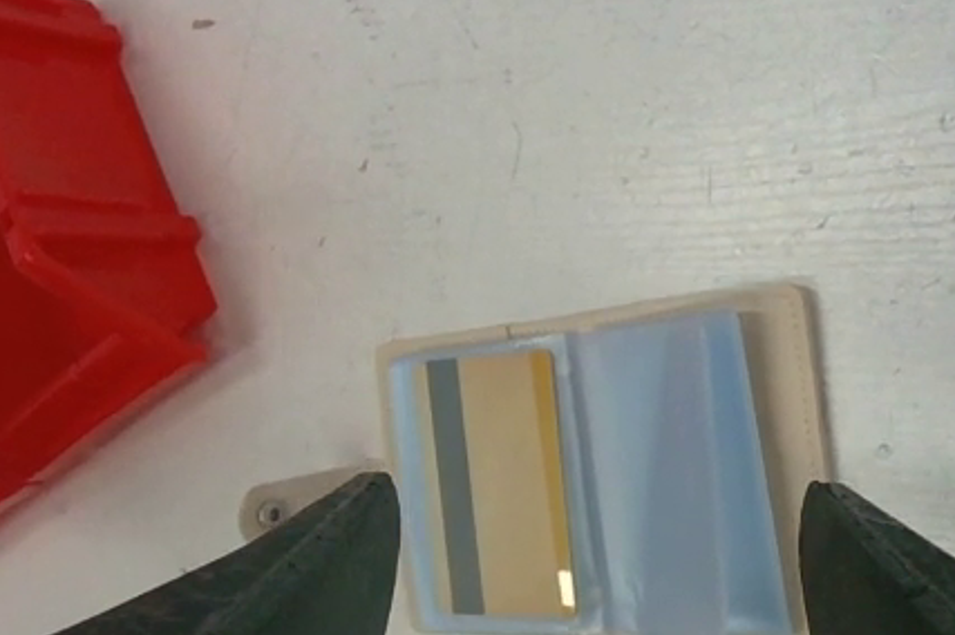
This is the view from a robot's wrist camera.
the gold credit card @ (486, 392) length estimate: 8.6 cm
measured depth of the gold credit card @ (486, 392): 31.8 cm
